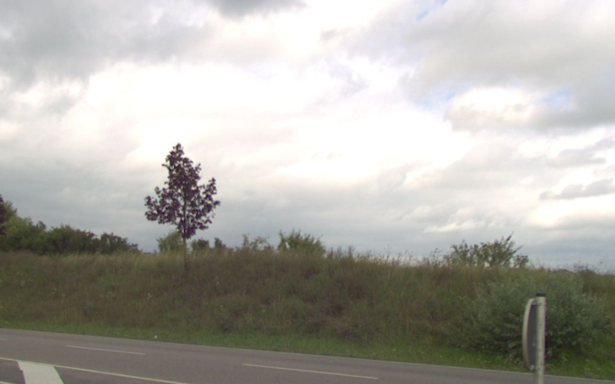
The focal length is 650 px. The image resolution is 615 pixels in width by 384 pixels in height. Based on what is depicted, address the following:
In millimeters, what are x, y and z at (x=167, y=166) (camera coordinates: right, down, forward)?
(-6338, -1134, 29178)

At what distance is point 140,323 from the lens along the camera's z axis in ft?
83.6

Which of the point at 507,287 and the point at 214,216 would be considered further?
the point at 214,216

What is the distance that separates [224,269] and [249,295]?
11.2ft

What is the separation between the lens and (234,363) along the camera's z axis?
13.6m

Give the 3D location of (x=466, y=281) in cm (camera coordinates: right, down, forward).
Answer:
(496, 279, 2117)

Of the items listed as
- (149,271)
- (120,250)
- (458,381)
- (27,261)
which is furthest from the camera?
(120,250)

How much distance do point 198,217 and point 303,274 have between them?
6.85 metres

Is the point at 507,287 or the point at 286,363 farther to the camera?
the point at 507,287

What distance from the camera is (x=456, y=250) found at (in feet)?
92.1

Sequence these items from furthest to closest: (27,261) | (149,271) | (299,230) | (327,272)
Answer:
(27,261) → (299,230) → (149,271) → (327,272)

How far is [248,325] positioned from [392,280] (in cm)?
524

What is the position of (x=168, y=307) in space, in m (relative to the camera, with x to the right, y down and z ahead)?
(-5.69, 4.56, 25.84)

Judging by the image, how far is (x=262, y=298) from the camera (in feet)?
78.0

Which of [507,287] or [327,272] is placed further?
[327,272]

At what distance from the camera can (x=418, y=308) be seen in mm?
20255

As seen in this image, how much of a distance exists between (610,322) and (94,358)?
13000mm

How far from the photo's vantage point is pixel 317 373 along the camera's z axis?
12.1 m

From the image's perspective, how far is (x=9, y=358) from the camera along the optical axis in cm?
1259

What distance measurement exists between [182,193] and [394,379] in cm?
1916

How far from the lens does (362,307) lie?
2121 cm

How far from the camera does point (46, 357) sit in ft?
43.1

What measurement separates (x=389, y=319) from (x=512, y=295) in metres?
4.38
